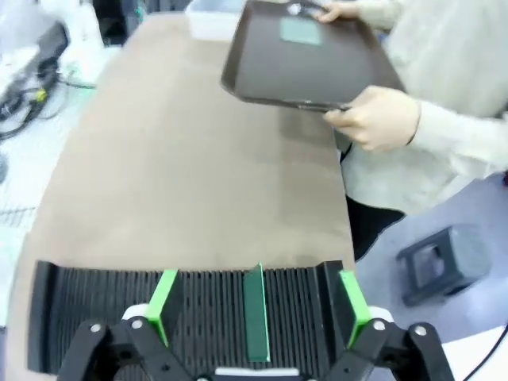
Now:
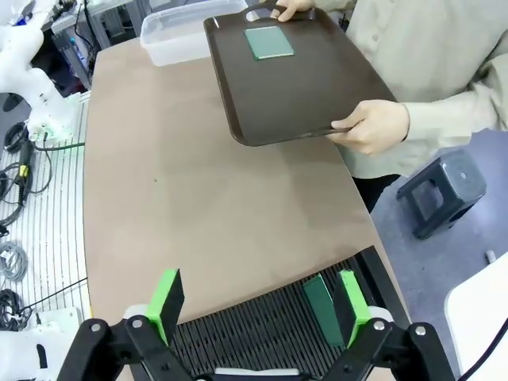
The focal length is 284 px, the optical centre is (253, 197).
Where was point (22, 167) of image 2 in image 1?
[39, 93]
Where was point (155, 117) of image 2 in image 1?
[171, 77]
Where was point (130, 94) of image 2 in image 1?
[158, 54]
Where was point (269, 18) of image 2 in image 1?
[310, 16]
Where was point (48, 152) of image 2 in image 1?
[67, 88]
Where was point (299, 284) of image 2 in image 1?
[239, 275]
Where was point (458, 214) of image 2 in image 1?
[454, 290]
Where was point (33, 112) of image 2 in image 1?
[70, 46]
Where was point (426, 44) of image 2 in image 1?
[455, 58]
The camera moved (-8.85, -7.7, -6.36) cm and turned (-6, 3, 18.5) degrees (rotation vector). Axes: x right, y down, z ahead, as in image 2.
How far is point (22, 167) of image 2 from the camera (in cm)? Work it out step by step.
Same point in image 1: (39, 93)
Lens distortion: too large to triangulate
Estimated depth ≈ 75.1 cm
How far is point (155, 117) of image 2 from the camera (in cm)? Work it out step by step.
Same point in image 1: (171, 77)
Lens distortion: too large to triangulate
Estimated depth ≈ 67.6 cm
